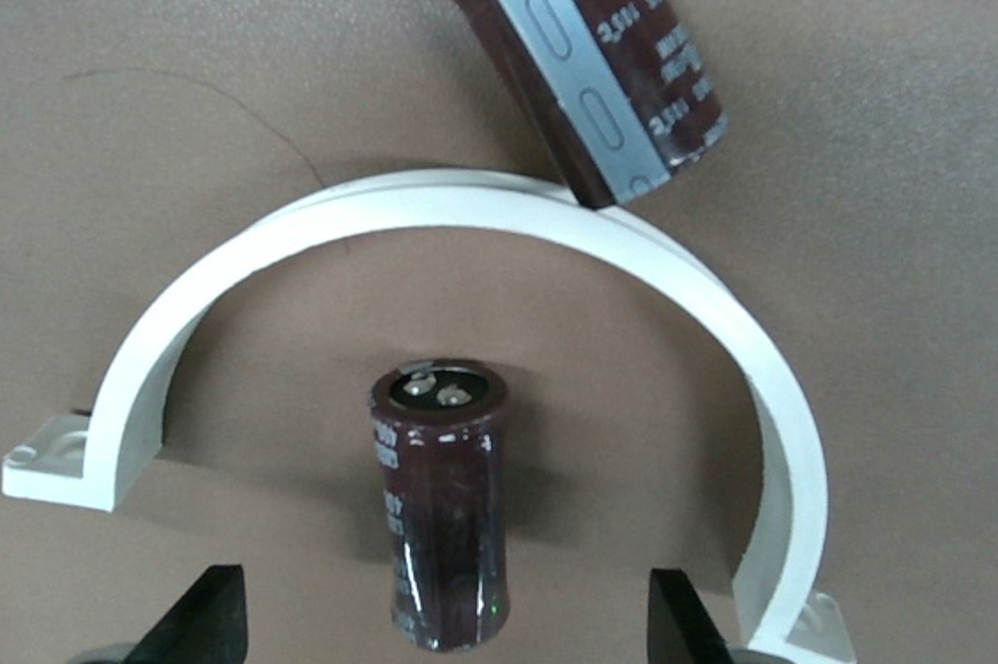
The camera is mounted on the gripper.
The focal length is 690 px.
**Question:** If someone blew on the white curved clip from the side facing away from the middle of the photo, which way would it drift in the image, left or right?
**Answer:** Right

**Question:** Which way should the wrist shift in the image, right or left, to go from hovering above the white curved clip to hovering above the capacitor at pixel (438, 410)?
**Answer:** Right

